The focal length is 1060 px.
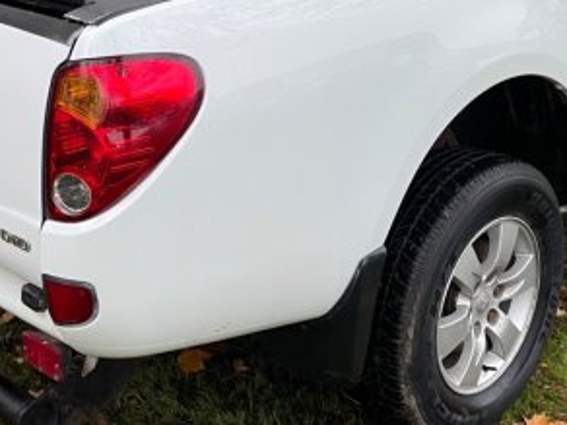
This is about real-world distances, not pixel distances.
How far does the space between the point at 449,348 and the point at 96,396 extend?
3.26 feet

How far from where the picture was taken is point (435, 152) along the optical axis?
291 centimetres

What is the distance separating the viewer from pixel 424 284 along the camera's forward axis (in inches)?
103

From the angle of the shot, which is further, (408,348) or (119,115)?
(408,348)

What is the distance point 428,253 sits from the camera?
2627 mm

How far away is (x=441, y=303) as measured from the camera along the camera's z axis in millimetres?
2740

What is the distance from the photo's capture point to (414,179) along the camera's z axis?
108 inches

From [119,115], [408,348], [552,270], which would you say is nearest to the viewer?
[119,115]

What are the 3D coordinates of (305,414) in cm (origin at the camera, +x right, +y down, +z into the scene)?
(7, 58, 314)

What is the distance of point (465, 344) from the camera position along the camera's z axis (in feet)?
9.75

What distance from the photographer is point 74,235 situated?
2.05m

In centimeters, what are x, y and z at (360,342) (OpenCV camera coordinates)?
(18, 30, 253)

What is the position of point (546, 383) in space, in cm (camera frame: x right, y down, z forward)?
(82, 52, 333)

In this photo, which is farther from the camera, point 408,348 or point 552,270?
point 552,270

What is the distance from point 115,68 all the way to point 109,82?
0.03 metres

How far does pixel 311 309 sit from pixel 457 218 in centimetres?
49

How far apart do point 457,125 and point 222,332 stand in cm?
121

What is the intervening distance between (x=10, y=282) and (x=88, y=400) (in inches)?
12.5

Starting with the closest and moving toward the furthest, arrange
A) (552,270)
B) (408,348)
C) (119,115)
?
(119,115) → (408,348) → (552,270)

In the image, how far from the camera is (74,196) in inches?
81.1

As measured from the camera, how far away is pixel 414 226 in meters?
2.65

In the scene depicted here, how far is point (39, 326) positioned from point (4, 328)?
1.38 m
